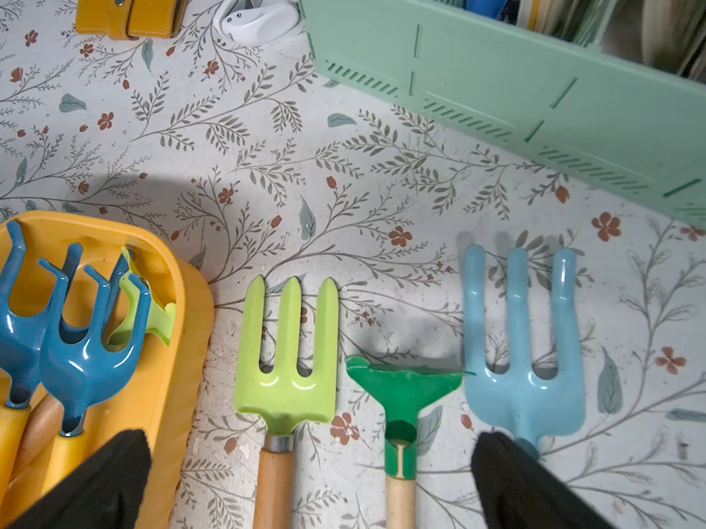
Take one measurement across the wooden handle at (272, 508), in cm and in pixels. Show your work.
Actual span ≈ 2.3 cm
Endpoints: (254, 507), (291, 510)
Apparent span = sqrt((291 - 254)^2 + (510 - 507)^2) = 37 px
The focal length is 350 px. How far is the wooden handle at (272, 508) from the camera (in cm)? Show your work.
Distance from the camera = focal length * actual span / apparent span = 350 * 2.3 / 37 = 21.8 cm
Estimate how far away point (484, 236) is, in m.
0.239
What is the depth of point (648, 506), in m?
0.195
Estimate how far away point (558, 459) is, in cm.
20.7
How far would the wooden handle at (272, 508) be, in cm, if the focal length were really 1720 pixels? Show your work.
Distance from the camera = focal length * actual span / apparent span = 1720 * 2.3 / 37 = 106.9 cm
